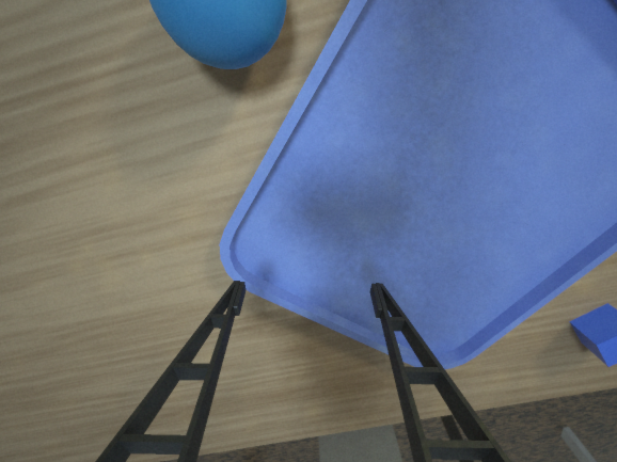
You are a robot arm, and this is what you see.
| the ball located at (x=221, y=18) z distance from camera | 102 millimeters |
| the tray located at (x=454, y=159) z distance from camera | 178 millimeters |
| the block located at (x=610, y=334) z distance from camera | 227 millimeters |
| the surface at (x=305, y=457) z distance from camera | 1916 millimeters |
| the surface at (x=484, y=202) z distance from camera | 192 millimeters |
